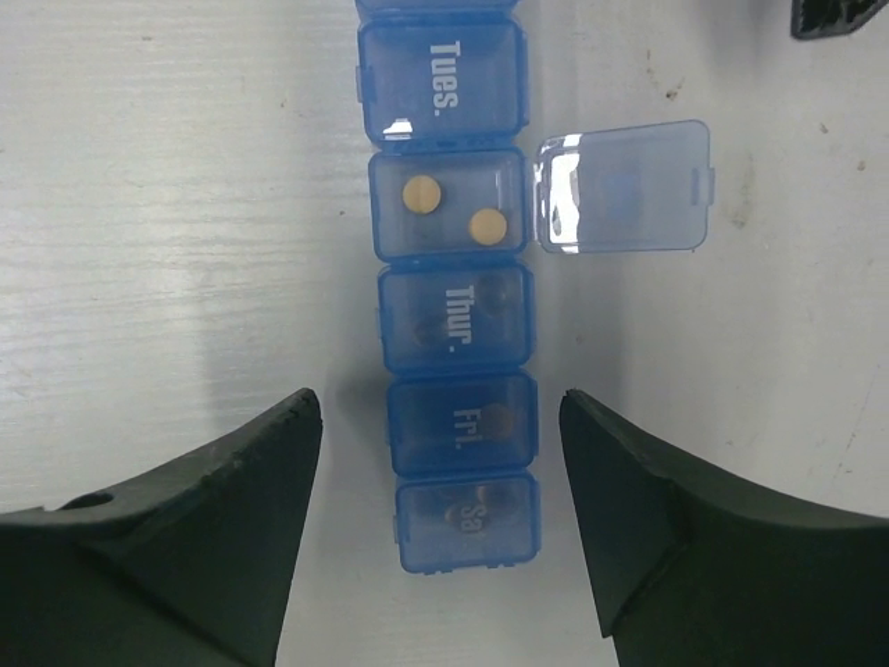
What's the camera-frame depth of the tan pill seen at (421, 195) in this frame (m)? Approximately 0.133 metres
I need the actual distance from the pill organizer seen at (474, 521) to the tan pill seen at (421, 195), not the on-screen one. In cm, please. Approximately 8.7 centimetres
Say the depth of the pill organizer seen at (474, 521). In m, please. Approximately 0.145 metres
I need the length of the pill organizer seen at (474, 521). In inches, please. Approximately 1.5 inches
